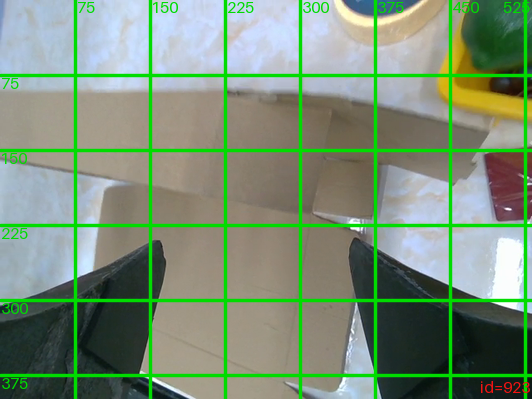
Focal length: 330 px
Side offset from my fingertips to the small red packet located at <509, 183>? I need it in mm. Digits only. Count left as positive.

-205

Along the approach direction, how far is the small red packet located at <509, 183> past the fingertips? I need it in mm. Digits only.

102

